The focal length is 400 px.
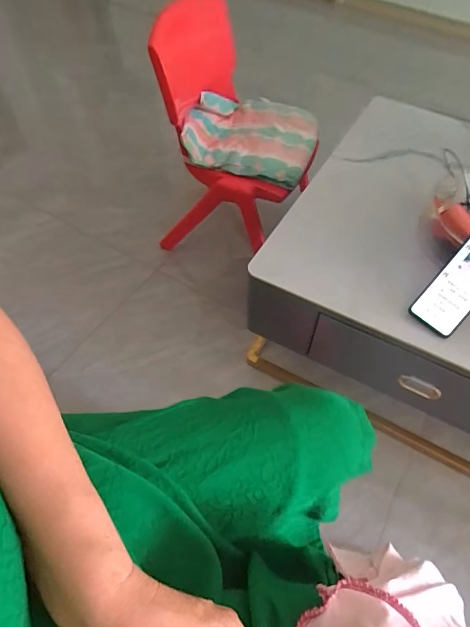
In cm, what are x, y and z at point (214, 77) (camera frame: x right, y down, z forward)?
(-5.6, -67.9, 121.4)

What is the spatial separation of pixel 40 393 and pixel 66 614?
132mm

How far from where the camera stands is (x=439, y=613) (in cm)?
27.6

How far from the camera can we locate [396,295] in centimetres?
65.2

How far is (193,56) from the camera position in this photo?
1.09m

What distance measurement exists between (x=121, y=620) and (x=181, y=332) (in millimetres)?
857

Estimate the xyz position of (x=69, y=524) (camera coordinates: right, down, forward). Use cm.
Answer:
(-9.4, 12.0, 22.6)

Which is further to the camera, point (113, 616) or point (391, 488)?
point (391, 488)

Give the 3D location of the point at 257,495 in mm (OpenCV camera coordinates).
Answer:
(23, 186, 391)

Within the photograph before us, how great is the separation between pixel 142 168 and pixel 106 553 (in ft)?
4.47

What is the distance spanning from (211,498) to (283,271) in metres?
0.42

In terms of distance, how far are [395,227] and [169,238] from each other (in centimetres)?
64.0

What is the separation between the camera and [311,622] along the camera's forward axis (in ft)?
0.92

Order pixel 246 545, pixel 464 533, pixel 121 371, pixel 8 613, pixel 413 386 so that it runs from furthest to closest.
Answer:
pixel 121 371
pixel 464 533
pixel 413 386
pixel 246 545
pixel 8 613

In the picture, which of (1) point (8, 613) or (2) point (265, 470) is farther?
(2) point (265, 470)

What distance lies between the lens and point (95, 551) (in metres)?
0.22

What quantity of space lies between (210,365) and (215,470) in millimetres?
620

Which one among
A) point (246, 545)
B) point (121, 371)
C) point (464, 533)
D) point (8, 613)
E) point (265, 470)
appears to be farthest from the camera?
point (121, 371)

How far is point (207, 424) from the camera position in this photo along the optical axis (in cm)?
40.0

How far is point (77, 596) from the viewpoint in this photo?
0.21 meters

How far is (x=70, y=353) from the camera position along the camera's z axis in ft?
3.29

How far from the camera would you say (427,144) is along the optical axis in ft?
2.97

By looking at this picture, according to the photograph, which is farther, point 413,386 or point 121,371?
point 121,371
